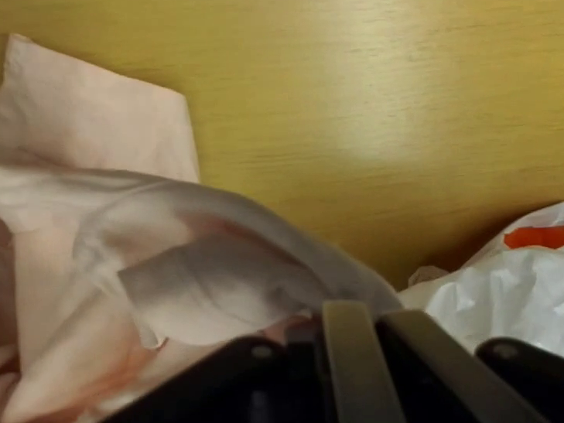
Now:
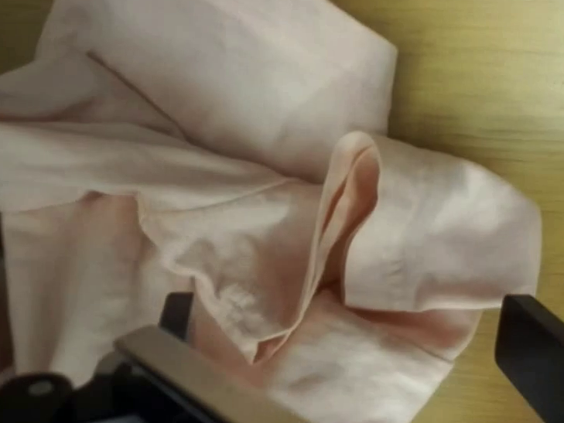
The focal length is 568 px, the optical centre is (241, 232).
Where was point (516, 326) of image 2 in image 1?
on the gripper
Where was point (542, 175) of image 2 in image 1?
[299, 177]
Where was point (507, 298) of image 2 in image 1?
on the gripper
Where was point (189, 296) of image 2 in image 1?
on the gripper
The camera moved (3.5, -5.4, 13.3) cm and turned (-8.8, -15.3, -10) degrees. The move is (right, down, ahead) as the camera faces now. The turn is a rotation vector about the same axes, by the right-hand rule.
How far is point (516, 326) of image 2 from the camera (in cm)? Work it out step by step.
In image 1: it moves with the camera, so can't triangulate
Depth by eye ~ 15.4 cm
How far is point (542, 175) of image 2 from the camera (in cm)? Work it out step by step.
In image 1: (299, 177)
Lens distortion: small
Corrected for the turn = (299, 177) rotated by (8.8, 15.3, 10) degrees = (482, 106)
Disparity in y = 106 - 175 = -69 px
Pixels from centre = 106 - 232 = -126 px
Depth = (focal length * move down - pixels from centre * move ahead) / disparity = (568 * (-5.4) - (-126) * 13.3) / (-69) = (-3067.2 - (-1675.8)) / (-69) = -1391.4 / (-69) = 20.2 cm
